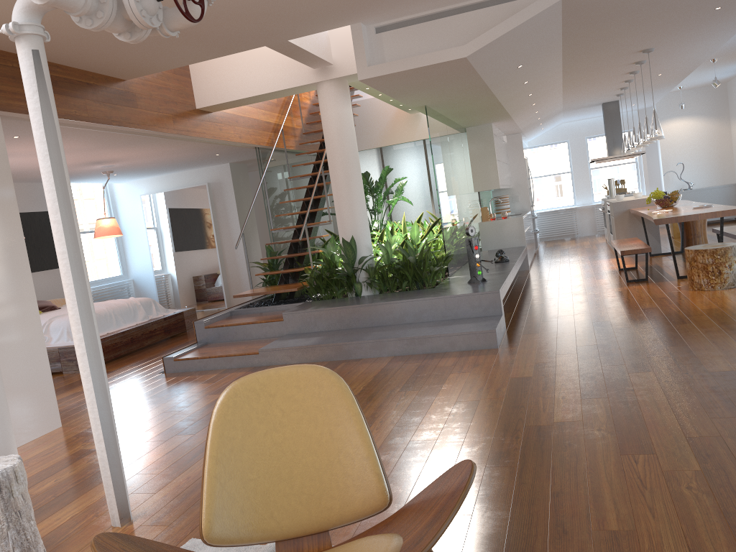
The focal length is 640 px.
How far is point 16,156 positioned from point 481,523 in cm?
646

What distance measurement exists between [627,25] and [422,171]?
511cm

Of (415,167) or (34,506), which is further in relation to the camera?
(415,167)

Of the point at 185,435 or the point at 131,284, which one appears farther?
the point at 131,284

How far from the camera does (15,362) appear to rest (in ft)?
14.1

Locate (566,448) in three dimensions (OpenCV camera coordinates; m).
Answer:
(0.91, 0.79, 2.92)

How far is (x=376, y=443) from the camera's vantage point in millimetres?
3337

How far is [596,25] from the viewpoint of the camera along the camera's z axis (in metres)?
5.58

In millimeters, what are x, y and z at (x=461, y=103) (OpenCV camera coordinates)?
(1053, -1947, 7211)

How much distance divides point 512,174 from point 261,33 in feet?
25.8

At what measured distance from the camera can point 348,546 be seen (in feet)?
5.61

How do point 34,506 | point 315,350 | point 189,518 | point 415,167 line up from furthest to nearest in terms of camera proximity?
point 415,167 → point 315,350 → point 34,506 → point 189,518

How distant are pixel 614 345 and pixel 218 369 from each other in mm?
3373

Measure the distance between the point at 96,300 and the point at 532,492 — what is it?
9.15m

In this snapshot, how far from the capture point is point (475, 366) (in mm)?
4589

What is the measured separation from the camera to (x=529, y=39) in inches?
210

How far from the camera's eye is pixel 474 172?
973 cm

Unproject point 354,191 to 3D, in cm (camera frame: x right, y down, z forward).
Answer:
(-14, -86, 652)

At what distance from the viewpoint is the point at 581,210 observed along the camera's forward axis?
14.2m

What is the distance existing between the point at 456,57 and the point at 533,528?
369 cm

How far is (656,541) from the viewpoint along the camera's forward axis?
208 centimetres

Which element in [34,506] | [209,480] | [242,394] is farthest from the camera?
[34,506]

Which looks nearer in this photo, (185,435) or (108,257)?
(185,435)
